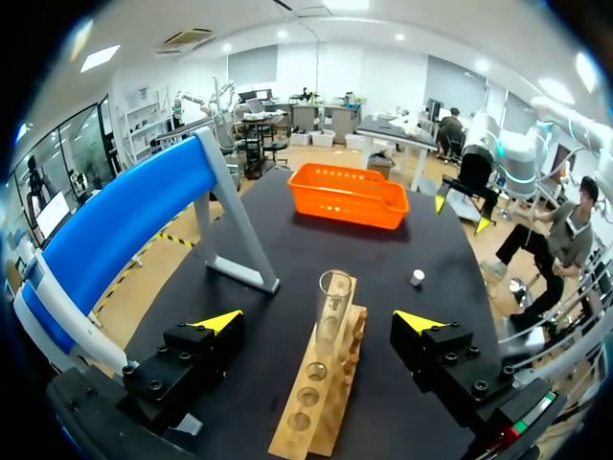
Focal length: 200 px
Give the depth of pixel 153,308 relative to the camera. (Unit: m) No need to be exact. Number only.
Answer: 0.29
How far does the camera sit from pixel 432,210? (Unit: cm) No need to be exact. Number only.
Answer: 57
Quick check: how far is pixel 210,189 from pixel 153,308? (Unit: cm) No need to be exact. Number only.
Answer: 29
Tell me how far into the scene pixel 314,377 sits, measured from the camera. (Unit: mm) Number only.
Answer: 175
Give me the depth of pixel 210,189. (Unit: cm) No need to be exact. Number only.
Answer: 21
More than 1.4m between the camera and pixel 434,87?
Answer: Yes.
